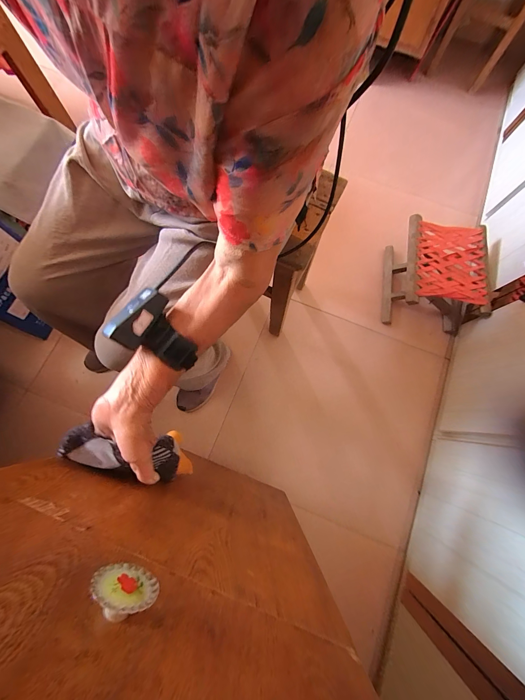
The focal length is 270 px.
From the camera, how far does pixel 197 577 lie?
0.695ft

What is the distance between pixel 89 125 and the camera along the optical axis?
396 millimetres

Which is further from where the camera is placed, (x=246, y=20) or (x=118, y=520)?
(x=118, y=520)

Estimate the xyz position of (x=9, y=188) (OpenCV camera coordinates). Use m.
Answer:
(-0.659, -0.422, 0.705)

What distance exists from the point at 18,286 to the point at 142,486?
384 millimetres

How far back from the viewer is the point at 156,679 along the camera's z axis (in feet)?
0.42

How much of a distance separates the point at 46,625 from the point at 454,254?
1018mm

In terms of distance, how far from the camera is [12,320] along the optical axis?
72.8 centimetres

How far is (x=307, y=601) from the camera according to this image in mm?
238

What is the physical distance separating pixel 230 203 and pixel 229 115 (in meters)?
0.06

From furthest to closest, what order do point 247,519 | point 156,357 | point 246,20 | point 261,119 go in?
point 247,519, point 156,357, point 261,119, point 246,20

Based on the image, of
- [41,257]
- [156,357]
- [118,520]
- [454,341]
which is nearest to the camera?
[118,520]

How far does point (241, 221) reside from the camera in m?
0.23

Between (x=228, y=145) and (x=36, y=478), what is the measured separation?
33.7cm

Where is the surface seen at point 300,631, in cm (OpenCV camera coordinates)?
(2.8, 20.7, 19.9)

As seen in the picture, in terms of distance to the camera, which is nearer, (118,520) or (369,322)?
(118,520)

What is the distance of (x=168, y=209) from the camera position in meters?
0.35

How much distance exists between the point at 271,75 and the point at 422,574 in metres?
0.93

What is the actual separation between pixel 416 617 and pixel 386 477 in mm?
294

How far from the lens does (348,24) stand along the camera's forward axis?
0.418ft

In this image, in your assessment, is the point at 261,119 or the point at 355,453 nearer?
the point at 261,119

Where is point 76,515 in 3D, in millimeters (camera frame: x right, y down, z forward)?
(-157, 140, 228)

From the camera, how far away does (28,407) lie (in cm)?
80.7
